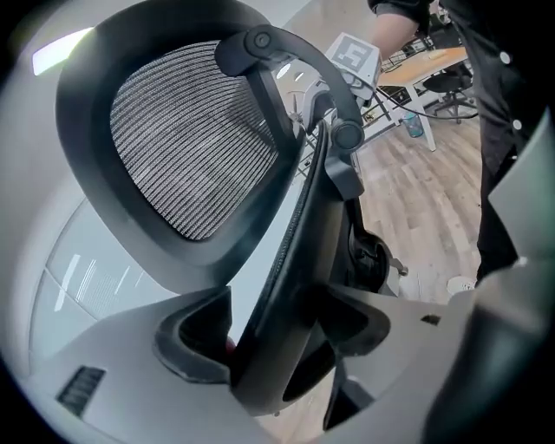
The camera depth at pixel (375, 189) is 110.1 centimetres.
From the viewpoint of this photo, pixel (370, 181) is 119.3 centimetres away.
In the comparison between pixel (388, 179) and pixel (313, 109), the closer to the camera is pixel (313, 109).
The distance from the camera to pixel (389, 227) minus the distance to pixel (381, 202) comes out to -16.3 centimetres.
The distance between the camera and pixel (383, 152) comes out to 120.8 centimetres.
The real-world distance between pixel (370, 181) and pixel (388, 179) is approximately 19.7 centimetres.
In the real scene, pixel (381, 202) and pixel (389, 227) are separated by 28.0 centimetres, point to point.
